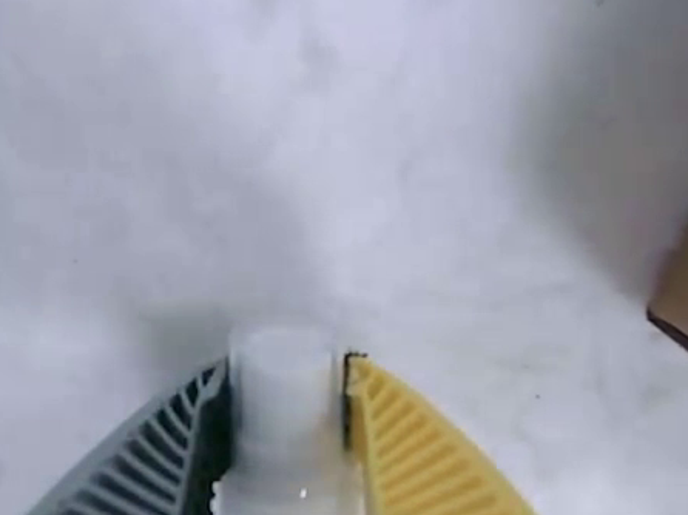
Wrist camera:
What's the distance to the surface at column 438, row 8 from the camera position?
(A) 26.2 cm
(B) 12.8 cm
B
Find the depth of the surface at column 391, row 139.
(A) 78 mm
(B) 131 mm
B
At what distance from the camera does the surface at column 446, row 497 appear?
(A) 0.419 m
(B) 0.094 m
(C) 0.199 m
B
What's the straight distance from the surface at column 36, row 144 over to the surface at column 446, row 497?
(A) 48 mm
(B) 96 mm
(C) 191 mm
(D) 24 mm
B
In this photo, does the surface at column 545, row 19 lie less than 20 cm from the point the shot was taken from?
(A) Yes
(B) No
A
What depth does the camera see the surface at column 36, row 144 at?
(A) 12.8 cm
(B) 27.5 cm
A
